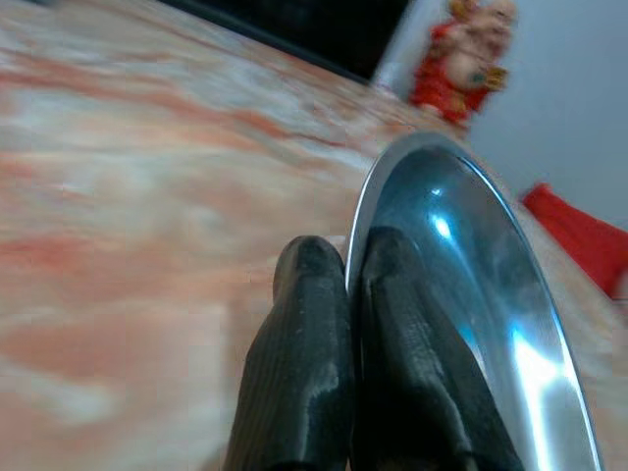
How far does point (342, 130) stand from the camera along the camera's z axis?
19.39 inches

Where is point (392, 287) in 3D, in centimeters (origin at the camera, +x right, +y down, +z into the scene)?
(1.3, 0.9, 7.2)

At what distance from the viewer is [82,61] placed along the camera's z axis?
342 mm

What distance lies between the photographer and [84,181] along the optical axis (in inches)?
8.93

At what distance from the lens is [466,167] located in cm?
17.5

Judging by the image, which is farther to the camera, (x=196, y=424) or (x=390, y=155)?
(x=196, y=424)

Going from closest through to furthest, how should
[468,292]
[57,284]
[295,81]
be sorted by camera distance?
1. [57,284]
2. [468,292]
3. [295,81]

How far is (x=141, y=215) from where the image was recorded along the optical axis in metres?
0.23

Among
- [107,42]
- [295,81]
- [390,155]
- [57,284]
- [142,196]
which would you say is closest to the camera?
[390,155]

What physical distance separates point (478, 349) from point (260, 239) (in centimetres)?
14.1

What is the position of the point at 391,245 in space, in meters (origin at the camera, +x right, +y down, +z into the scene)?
(0.016, 0.002, 0.088)

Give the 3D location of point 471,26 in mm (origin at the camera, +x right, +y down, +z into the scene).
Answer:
(450, -626, 1168)

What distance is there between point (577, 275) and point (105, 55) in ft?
1.88

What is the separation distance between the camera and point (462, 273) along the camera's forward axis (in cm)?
19.7

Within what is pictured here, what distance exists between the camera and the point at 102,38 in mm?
400

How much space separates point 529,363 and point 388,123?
0.48m

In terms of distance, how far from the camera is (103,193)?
0.23 m

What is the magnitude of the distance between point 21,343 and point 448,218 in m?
0.18

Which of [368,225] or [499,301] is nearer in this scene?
[368,225]

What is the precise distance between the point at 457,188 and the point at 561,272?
0.37 metres

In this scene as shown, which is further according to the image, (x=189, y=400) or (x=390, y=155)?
(x=189, y=400)

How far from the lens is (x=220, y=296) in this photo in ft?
0.67

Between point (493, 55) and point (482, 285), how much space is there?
1.27 m
